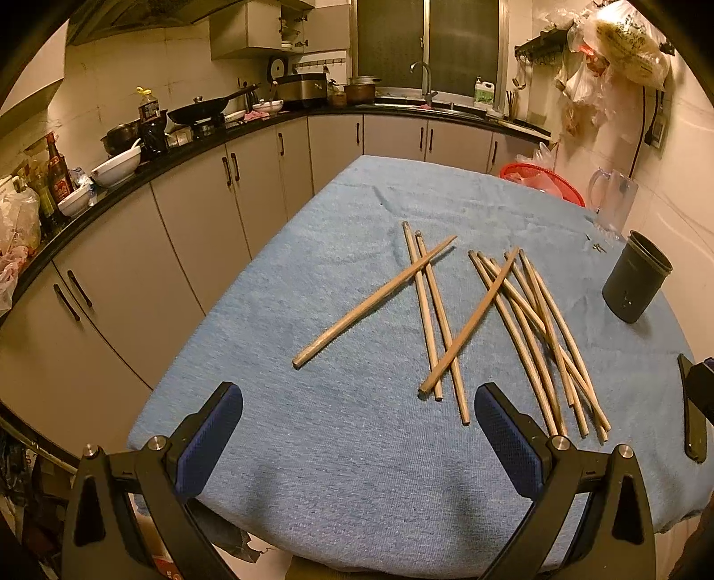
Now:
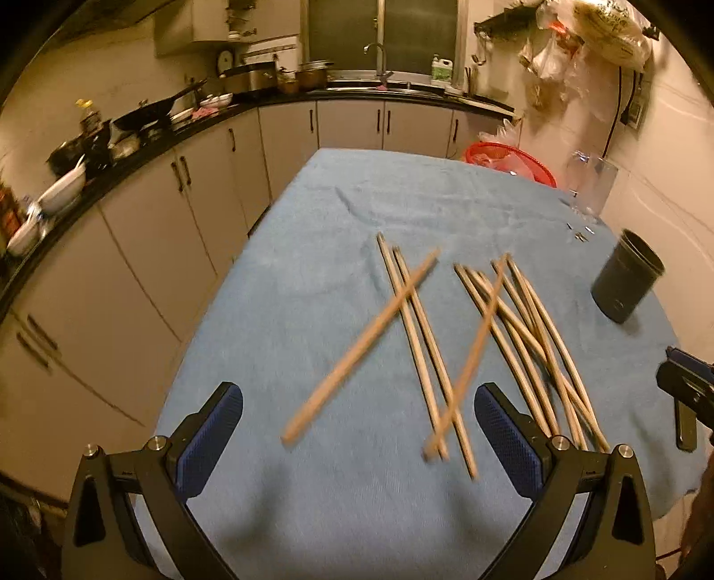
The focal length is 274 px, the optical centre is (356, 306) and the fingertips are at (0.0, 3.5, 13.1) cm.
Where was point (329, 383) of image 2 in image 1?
[344, 321]
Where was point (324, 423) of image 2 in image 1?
[333, 354]
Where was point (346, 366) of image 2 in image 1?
[361, 311]
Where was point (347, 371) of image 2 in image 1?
[361, 315]
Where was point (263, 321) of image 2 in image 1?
[296, 277]
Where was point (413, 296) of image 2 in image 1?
[427, 268]
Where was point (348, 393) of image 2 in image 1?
[358, 334]
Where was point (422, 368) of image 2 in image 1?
[428, 323]
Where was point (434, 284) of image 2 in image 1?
[448, 264]
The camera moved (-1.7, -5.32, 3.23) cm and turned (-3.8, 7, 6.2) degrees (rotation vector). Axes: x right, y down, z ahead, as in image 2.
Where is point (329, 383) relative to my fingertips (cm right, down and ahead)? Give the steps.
Match in image 1: (344, 321)
Lens distortion: small
Without the rotation = (344, 321) rotated by (3.8, -7, -6.2) degrees = (311, 306)
Shift in y = 306 - 383 = -77 px
Pixels from centre = 306 - 306 = 0 px
Depth = (focal length * move down - pixels from centre * move ahead) / shift = (274 * (-5.32) - 0 * 3.23) / (-77) = (-1457.68 - 0) / (-77) = -1457.68 / (-77) = 18.9 cm
Right of the camera: about -1.9 cm
Down from the camera: about 5.6 cm
From the fingertips = (right, down, depth) - fingertips = (-1.9, 5.6, 18.9) - (0.0, 3.5, 13.1) = (-1.9, 2.1, 5.8) cm
Between the fingers? no
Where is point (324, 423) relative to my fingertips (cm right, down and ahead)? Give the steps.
Match in image 1: (333, 354)
Lens distortion: too large to triangulate
Depth: about 17.4 cm
Right of the camera: about -2.2 cm
Down from the camera: about 8.0 cm
From the fingertips = (right, down, depth) - fingertips = (-2.2, 8.0, 17.4) - (0.0, 3.5, 13.1) = (-2.2, 4.5, 4.3) cm
Between the fingers? no
